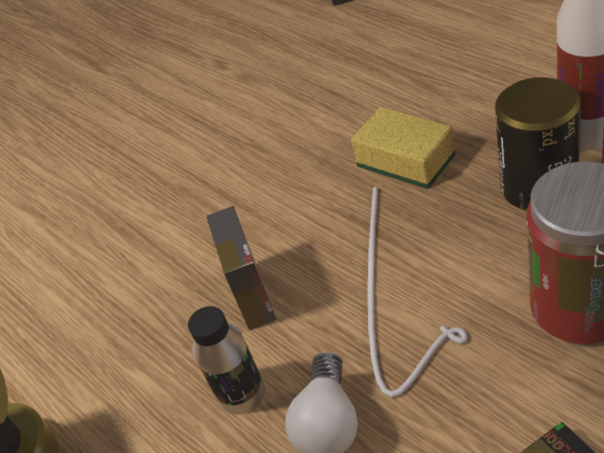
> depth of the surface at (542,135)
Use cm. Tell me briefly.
Around 71.8 cm.
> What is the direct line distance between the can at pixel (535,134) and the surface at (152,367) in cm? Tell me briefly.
That's roughly 40.5 cm.
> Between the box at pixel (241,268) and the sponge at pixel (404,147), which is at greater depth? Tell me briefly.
The sponge is farther.
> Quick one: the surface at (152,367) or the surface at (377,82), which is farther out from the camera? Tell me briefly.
The surface at (377,82) is more distant.
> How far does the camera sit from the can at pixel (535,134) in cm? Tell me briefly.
I'd estimate 71.9 cm.
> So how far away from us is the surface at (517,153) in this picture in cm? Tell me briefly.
74.4 cm or so.
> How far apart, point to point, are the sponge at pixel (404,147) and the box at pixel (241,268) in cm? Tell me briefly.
Straight line: 23.2 cm.
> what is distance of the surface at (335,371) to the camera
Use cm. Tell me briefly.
It's 67.3 cm away.
